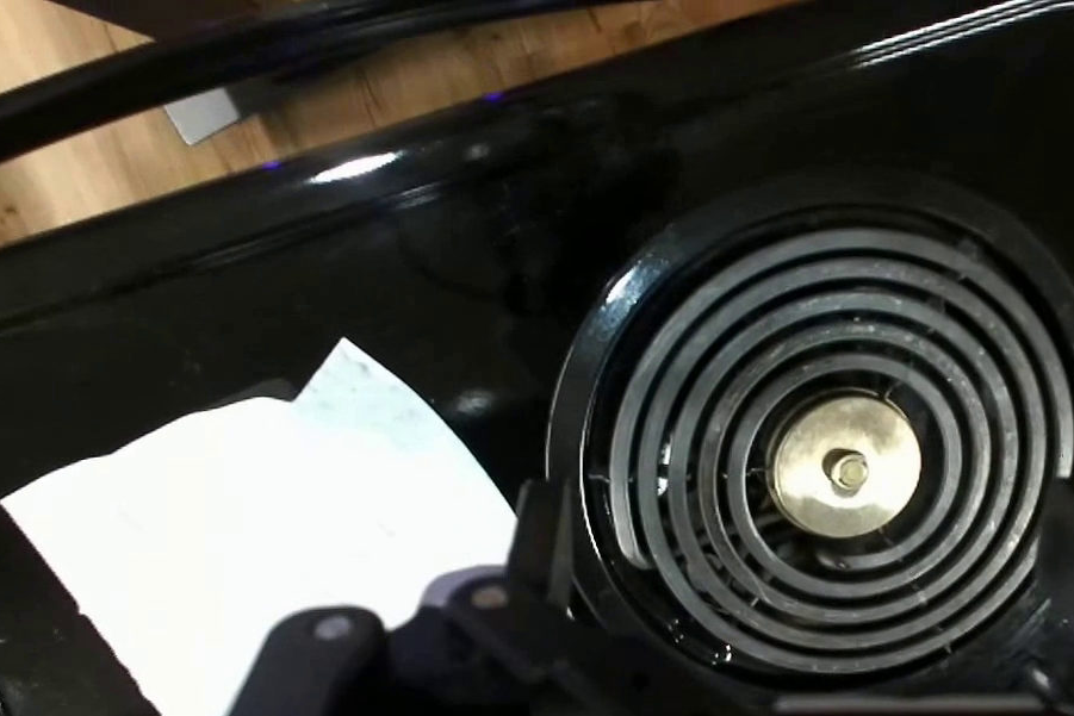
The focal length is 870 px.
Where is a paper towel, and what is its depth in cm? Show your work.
Pixel: (273, 525)
Opposite edges: (99, 631), (433, 411)
Size in the image = sqrt((433 - 99)**2 + (631 - 411)**2) = 400 px
Actual size ~ 16.1 cm
Distance = focal length * actual size / size in the image = 870 * 16.1 / 400 = 35.0 cm
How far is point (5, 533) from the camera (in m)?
0.335
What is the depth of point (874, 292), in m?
0.328
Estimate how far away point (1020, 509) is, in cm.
35.3
